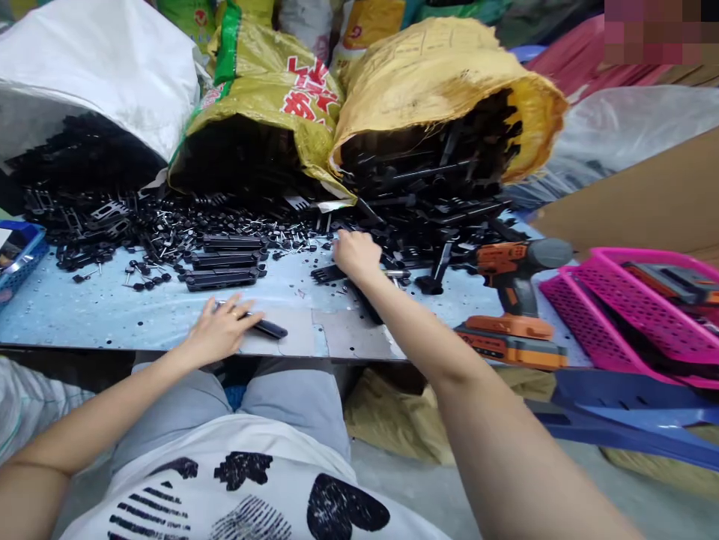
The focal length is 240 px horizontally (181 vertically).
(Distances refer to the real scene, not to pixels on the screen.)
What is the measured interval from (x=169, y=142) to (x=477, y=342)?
77.0 centimetres

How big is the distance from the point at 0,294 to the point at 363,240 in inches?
24.99

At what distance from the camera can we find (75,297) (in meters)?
0.257

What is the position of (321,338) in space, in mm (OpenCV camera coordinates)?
(-64, 163, 442)

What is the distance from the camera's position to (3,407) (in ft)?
0.503

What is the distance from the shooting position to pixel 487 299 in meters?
0.694

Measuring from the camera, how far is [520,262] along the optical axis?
51.5 cm

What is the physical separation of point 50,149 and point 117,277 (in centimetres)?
48.1

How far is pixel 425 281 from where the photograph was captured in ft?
1.988

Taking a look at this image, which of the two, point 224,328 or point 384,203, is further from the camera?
point 384,203

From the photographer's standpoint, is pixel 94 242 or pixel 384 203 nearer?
pixel 94 242

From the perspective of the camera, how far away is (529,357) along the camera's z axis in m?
0.465

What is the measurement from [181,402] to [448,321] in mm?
532

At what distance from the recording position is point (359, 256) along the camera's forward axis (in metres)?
0.441

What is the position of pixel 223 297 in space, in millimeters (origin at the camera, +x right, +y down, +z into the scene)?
(-227, 68, 376)

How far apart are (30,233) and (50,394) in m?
0.413

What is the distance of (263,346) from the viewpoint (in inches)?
14.96

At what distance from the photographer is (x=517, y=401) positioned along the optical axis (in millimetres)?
336

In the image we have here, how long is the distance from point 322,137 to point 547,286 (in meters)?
0.660

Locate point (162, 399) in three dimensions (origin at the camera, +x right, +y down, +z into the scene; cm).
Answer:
(-29.4, 28.4, 29.1)
